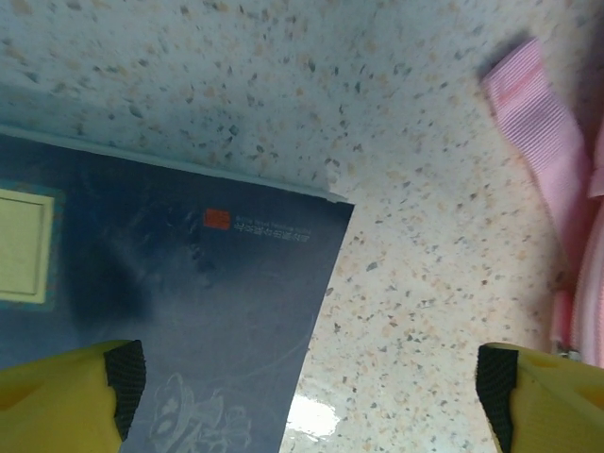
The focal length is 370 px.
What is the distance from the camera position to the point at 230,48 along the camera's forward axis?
11.0 centimetres

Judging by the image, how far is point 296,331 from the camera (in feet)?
0.396

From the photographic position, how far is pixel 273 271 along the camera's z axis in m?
0.112

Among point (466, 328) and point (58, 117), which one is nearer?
point (58, 117)

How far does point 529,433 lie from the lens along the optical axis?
0.236 feet

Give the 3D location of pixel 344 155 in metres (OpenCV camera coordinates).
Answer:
(0.015, -0.024, 0.127)

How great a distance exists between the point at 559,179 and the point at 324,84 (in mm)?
104

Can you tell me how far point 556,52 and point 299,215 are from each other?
123mm

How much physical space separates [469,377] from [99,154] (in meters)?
0.169

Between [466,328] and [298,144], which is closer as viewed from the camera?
[298,144]

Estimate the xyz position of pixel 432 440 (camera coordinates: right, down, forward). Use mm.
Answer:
(59, 97, 165)

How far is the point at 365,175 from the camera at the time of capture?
0.428 feet

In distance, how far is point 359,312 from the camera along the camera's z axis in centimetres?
14.1

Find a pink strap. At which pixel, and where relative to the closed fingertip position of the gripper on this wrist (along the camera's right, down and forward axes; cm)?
(533, 127), offset (8.8, -7.2, 4.7)

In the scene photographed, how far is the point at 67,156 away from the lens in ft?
0.305

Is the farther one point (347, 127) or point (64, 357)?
point (347, 127)

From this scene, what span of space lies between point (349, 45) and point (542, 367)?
0.104 metres

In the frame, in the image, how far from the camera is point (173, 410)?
11.9 centimetres
